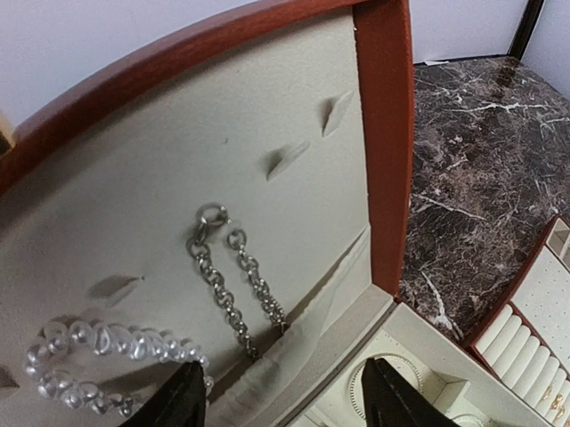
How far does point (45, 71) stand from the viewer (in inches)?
9.95

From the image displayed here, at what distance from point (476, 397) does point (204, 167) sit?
0.785 ft

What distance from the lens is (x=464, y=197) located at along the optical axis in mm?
293

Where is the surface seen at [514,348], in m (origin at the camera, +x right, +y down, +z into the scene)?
(0.194, 0.110, 0.181)

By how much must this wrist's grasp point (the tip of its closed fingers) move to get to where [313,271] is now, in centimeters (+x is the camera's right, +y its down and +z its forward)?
(1.3, -2.9, 3.7)

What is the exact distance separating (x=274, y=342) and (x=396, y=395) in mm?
72

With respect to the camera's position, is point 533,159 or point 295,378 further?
point 533,159

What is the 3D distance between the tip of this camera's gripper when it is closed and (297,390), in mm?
72

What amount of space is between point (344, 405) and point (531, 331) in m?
0.17

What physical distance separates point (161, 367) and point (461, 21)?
2.218 ft

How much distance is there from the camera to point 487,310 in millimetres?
223

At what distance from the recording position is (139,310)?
7.0 cm

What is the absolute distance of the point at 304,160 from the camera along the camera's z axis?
0.307 ft

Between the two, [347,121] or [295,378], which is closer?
[347,121]

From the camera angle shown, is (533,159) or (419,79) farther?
(419,79)

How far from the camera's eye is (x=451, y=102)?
0.39 m

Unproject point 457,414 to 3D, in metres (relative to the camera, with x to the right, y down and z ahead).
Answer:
(0.139, 0.155, 0.172)

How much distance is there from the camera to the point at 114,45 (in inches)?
10.81

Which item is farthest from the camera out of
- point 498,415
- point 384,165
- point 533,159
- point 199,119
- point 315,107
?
point 533,159

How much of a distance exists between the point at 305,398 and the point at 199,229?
12.8 centimetres

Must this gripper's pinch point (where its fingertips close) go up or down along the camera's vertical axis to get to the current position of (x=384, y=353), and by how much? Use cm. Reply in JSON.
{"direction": "down", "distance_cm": 5.2}

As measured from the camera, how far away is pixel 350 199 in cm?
12.5

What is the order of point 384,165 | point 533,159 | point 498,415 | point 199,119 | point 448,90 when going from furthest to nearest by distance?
point 448,90
point 533,159
point 498,415
point 384,165
point 199,119

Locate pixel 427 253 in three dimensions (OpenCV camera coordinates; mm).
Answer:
(139, 36, 258)

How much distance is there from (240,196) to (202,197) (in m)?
0.01

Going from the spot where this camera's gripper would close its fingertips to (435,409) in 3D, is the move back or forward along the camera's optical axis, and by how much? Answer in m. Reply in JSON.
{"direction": "back", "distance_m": 0.035}

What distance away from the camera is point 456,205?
0.941 feet
